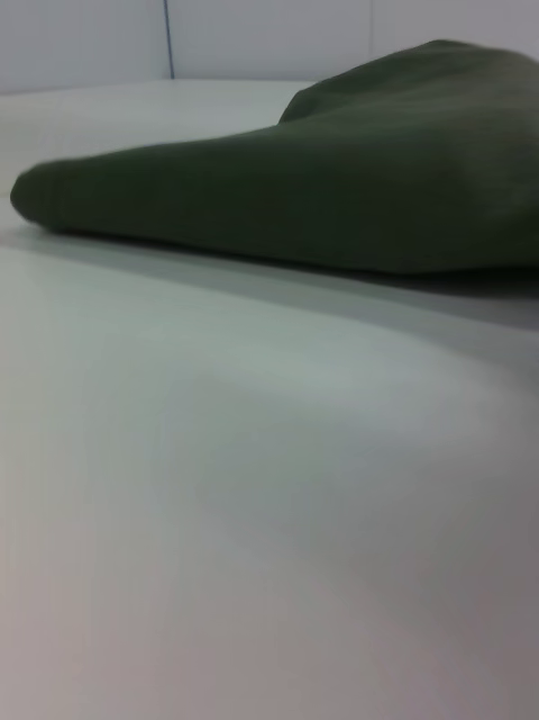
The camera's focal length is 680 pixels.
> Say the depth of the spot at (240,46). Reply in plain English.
In camera coordinates, the spot at (240,46) has a depth of 1.106 m.
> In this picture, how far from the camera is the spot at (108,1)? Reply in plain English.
Seen from the camera, the spot at (108,1) lies at a depth of 1.067 m.
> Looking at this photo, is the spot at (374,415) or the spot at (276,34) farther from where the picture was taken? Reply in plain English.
Of the spot at (374,415) and the spot at (276,34), the one farther from the camera is the spot at (276,34).
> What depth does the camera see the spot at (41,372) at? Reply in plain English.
The distance from the camera to the spot at (41,372) comes out to 0.176 m.
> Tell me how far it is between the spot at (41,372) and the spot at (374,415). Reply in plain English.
The distance separating the spot at (41,372) and the spot at (374,415) is roughly 0.086 m.
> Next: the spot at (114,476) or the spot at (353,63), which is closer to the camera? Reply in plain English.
Looking at the spot at (114,476) and the spot at (353,63), the camera sits closer to the spot at (114,476).
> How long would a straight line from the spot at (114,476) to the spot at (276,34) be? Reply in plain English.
The estimated distance from the spot at (276,34) to the spot at (114,476) is 1.070 m.
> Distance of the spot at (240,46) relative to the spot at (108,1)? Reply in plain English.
Taking depth into account, the spot at (108,1) and the spot at (240,46) are 0.211 m apart.
